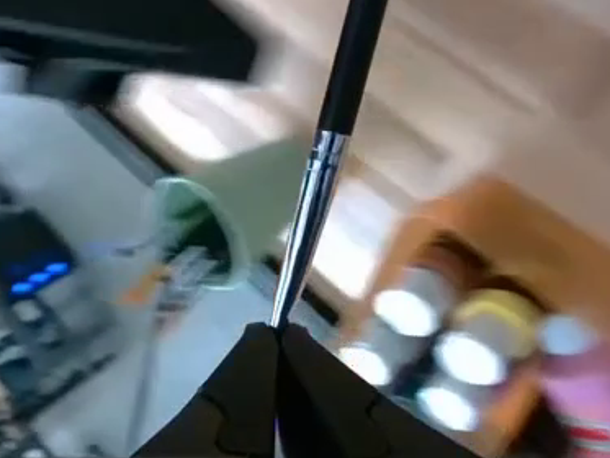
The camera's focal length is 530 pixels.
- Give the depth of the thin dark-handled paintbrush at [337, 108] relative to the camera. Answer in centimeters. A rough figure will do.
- About 9 centimeters from the camera.
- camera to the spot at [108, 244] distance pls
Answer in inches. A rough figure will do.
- The spot at [108, 244] sits about 113 inches away.
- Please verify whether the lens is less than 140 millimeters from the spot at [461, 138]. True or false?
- False.
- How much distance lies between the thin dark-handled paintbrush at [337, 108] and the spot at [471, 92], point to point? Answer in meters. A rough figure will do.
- Roughly 0.22 meters.
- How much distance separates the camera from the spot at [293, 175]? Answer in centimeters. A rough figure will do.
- I'd say 36 centimeters.
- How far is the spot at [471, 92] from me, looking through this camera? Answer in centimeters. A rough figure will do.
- Approximately 30 centimeters.
